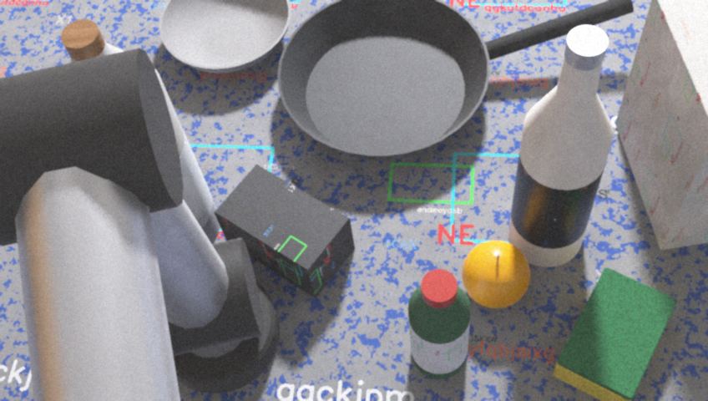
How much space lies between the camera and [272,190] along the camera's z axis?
2.890 ft

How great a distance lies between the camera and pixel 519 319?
33.71 inches

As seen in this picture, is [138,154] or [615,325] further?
[615,325]

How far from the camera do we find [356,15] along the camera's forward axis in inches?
41.27

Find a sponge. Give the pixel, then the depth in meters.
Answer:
[614,337], 0.798 meters

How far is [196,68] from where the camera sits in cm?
101.3

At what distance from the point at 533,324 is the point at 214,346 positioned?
31.0 centimetres

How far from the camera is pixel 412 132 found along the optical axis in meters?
0.978

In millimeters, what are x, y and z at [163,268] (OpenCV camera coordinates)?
(-133, 47, 604)

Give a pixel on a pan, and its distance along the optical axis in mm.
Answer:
(399, 71), 1025 mm

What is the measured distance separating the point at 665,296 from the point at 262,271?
40.1 cm

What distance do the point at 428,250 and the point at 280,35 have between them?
0.318 meters

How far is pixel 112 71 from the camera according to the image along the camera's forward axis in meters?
0.454

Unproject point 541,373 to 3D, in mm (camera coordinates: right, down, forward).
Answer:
(179, 165, 826)

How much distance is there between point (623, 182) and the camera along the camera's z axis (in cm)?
92.6

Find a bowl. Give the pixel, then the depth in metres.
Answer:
(223, 32), 1.080 metres

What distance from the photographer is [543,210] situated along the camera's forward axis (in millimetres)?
794

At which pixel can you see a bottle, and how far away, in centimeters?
(439,325), 73.4 centimeters

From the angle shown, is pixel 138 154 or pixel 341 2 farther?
pixel 341 2

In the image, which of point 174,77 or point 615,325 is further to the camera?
point 174,77

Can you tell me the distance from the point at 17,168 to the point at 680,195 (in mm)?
597
